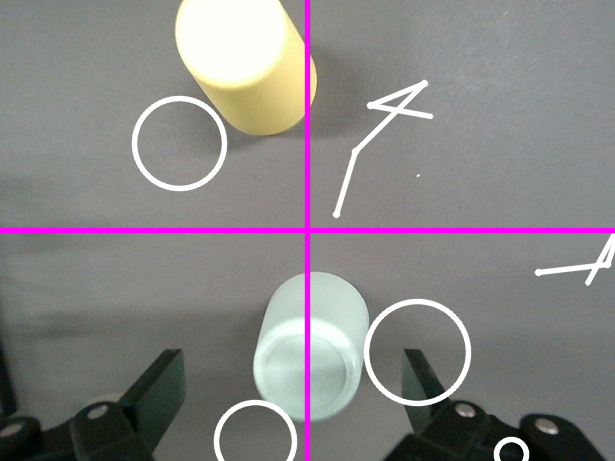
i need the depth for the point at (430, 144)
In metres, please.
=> 0.259
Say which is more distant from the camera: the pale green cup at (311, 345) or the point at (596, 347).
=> point at (596, 347)
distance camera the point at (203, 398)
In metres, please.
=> 0.284
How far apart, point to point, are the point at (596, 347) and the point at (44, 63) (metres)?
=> 0.450
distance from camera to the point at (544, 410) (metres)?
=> 0.270
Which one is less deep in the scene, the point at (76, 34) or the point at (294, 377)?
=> point at (294, 377)
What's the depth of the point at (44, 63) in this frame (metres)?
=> 0.269
